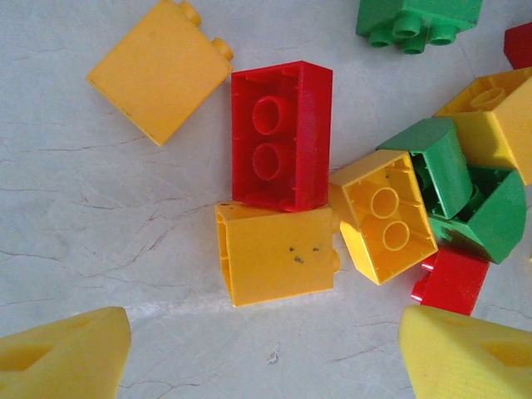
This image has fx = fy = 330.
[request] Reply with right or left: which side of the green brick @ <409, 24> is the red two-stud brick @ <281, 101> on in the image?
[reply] Left
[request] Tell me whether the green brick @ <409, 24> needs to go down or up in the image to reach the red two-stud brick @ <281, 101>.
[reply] Down
